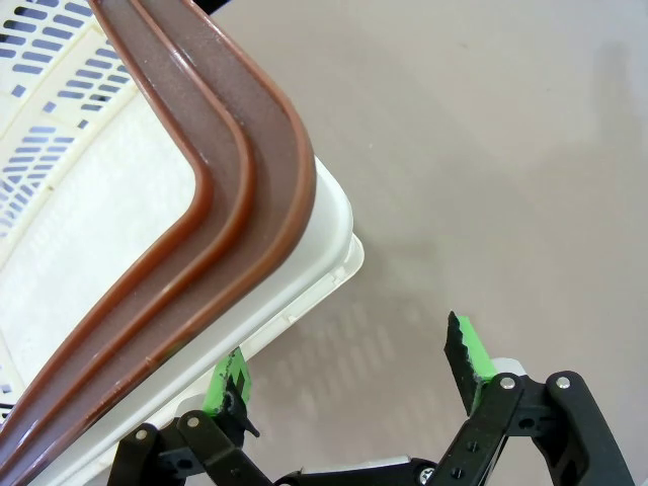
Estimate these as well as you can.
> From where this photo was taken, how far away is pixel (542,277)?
Approximately 23.0 centimetres.
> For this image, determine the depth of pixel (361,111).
The camera is 25.7 centimetres from pixel (361,111).
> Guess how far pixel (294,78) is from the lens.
Pixel (294,78) sits about 26.7 centimetres away.
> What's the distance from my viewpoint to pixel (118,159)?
That's 27.7 centimetres.
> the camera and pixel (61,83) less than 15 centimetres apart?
No
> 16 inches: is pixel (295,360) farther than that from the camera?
No
